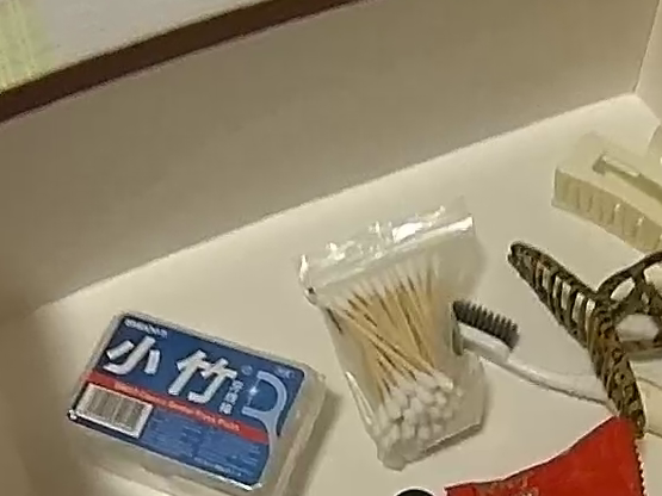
Q1. To move the blue floss case located at (199, 416) off the picture by the shortest route, should it be slid right or left?
A1. left

Q2. Turn this picture through a full turn: is the blue floss case located at (199, 416) then on the left or right of it?
A2. left

